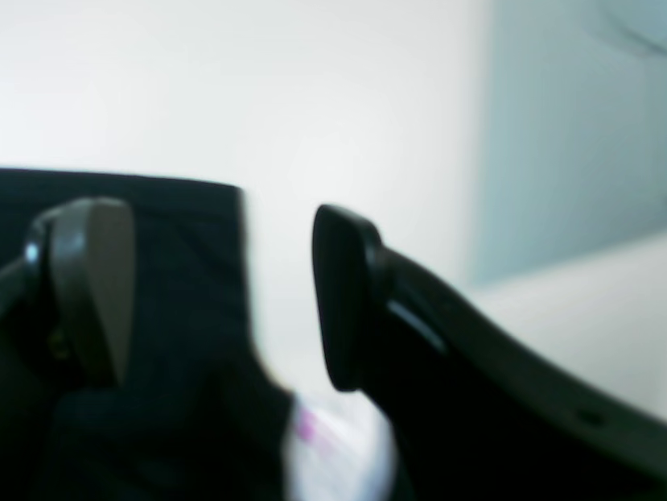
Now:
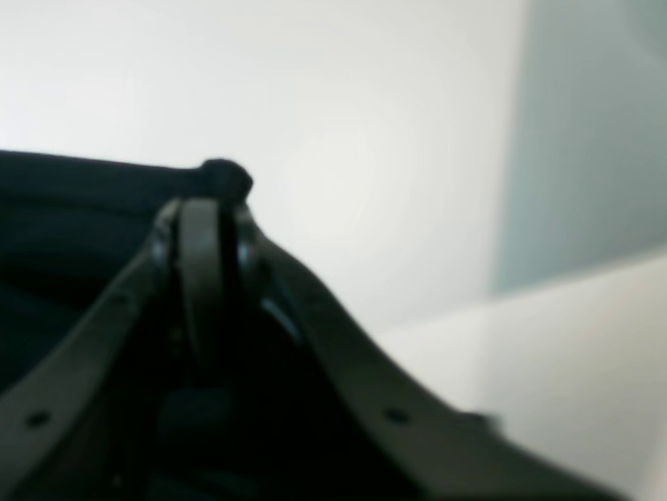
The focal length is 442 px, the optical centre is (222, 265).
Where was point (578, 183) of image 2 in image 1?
[551, 174]
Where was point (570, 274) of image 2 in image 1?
[541, 266]
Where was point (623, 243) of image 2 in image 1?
[596, 234]
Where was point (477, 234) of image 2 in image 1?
[446, 229]
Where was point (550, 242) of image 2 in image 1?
[521, 234]
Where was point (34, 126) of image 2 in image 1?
out of view
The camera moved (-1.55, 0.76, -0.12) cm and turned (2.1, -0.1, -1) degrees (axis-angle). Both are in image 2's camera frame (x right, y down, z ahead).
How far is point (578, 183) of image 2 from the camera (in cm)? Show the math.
Same point in image 1: (551, 174)
Lens distortion: small
Without the rotation = (551, 174) rotated by (-2.1, 0.1, 1) degrees = (551, 196)
Shift in x = 551 - 578 = -27 px
Pixels from centre = 551 - 222 = 329 px
Depth = (focal length * move right - pixels from centre * move ahead) / shift = (442 * (-1.55) - 329 * (-0.12)) / (-27) = (-685.1 - (-39.48)) / (-27) = -645.62 / (-27) = 23.9 cm
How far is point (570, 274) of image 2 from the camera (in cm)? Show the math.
Same point in image 1: (541, 266)
Lens distortion: small
Without the rotation = (541, 266) rotated by (-2.1, 0.1, 1) degrees = (542, 288)
Shift in x = 542 - 570 = -28 px
Pixels from centre = 542 - 222 = 320 px
Depth = (focal length * move right - pixels from centre * move ahead) / shift = (442 * (-1.55) - 320 * (-0.12)) / (-28) = (-685.1 - (-38.4)) / (-28) = -646.7 / (-28) = 23.1 cm
